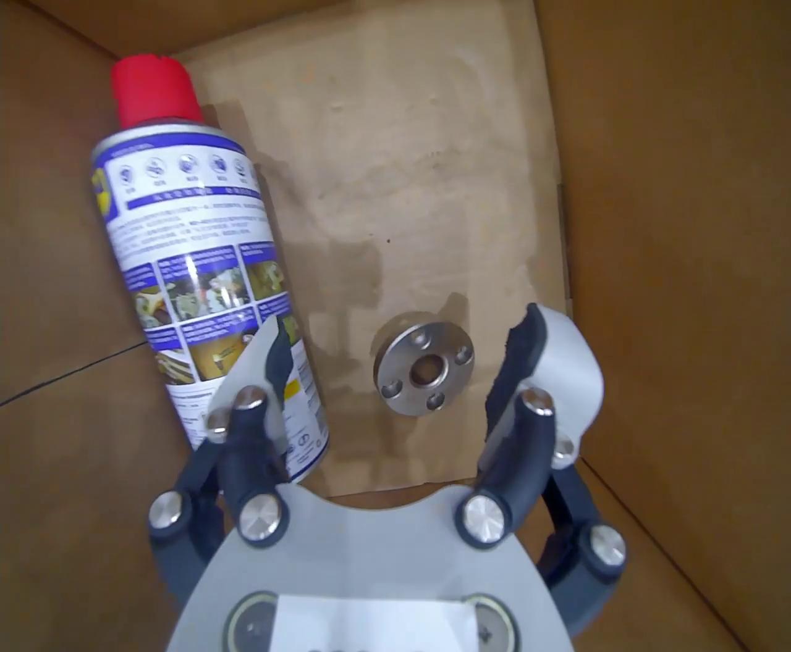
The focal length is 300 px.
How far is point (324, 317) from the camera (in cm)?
17.6
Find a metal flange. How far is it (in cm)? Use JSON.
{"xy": [423, 371], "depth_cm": 16.0}
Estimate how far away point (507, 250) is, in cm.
16.5
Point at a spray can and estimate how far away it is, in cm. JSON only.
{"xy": [204, 289], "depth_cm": 11.2}
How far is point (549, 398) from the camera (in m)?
0.073
